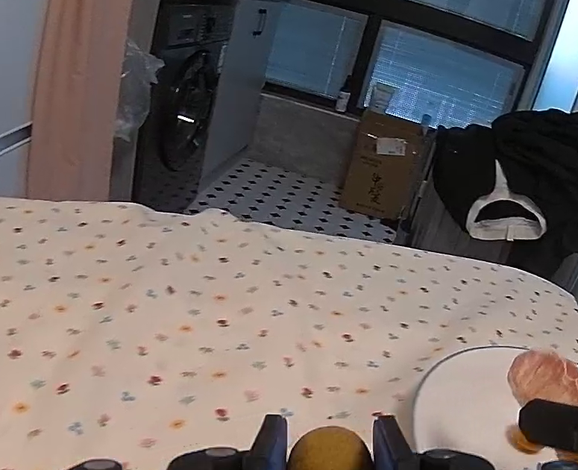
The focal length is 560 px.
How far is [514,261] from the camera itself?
1214 mm

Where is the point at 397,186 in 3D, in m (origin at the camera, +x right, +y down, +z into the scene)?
(0.484, -0.222, 2.477)

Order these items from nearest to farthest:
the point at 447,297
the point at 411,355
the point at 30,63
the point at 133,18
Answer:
the point at 411,355 → the point at 447,297 → the point at 30,63 → the point at 133,18

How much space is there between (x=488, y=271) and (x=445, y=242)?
732mm

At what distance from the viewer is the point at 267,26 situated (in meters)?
2.45

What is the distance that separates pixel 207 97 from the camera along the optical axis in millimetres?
1997

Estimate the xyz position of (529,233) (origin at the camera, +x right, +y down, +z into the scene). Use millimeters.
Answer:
(526, -11, 1145)

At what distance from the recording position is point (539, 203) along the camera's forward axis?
113.2 cm

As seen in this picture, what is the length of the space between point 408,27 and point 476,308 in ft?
8.02

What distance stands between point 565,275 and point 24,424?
4.347ft

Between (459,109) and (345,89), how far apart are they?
0.59 metres

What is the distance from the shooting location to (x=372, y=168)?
248.5 centimetres

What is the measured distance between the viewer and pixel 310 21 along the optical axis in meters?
2.70

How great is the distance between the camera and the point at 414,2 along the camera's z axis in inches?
99.28

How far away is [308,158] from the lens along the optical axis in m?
2.83

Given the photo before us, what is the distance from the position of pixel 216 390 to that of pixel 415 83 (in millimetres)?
2649

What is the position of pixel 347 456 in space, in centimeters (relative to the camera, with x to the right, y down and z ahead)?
(1.4, 5.4, 12.7)

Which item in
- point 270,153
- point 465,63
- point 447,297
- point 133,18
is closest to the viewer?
point 447,297

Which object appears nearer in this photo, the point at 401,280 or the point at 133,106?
the point at 401,280

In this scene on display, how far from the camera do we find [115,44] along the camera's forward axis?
3.812 ft

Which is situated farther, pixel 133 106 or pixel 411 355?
pixel 133 106

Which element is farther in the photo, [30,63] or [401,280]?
[30,63]

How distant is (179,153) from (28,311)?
1.63 m
